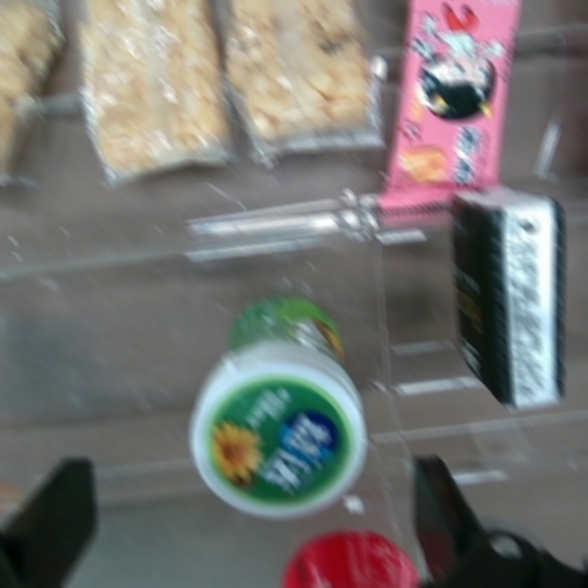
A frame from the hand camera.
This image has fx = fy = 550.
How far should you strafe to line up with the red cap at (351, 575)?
I'd say 2.9 cm right.
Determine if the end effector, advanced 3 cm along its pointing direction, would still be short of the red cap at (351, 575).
No.
